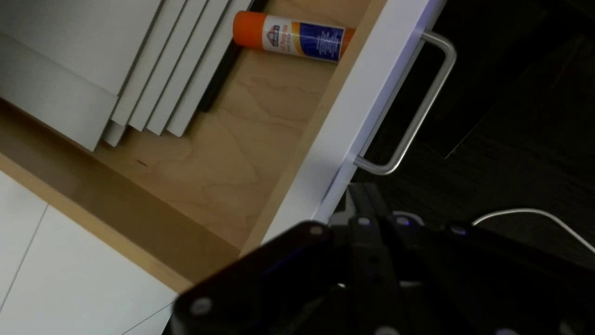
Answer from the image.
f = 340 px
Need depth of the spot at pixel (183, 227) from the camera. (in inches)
Maybe 11.4 in.
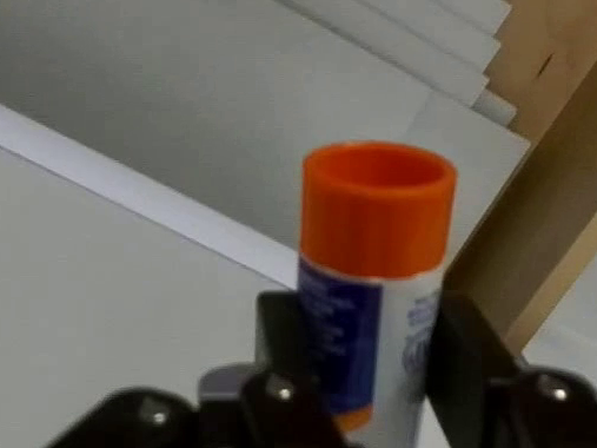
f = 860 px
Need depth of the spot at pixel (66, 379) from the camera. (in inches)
Maybe 11.8 in.
